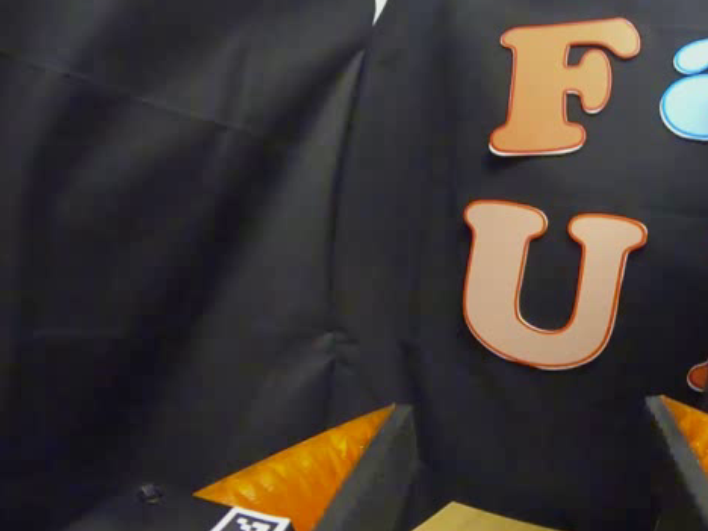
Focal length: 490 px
range to pixel 519,329 = 0.834 meters
depth of pixel 263,496 = 0.106 meters
pixel 135,366 vs pixel 601,524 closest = pixel 135,366
measured distance pixel 601,524 to pixel 135,366 = 0.869 meters
